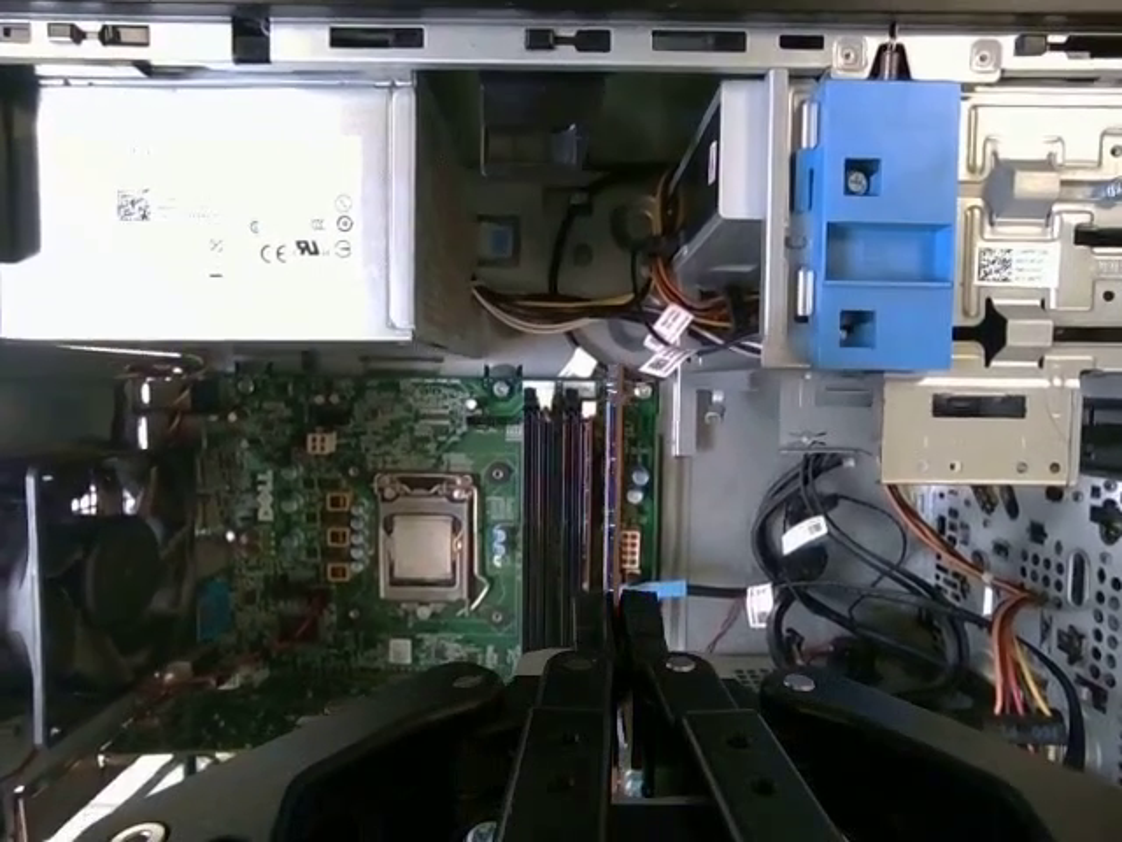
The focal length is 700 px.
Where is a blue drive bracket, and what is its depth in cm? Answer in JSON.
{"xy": [872, 218], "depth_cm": 19.6}
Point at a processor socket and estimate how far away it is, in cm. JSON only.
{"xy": [423, 549], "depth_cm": 35.5}
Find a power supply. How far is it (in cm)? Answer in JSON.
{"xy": [195, 211], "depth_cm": 21.0}
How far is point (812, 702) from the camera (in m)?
0.103
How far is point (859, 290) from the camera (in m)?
0.198
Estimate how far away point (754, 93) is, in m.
0.203
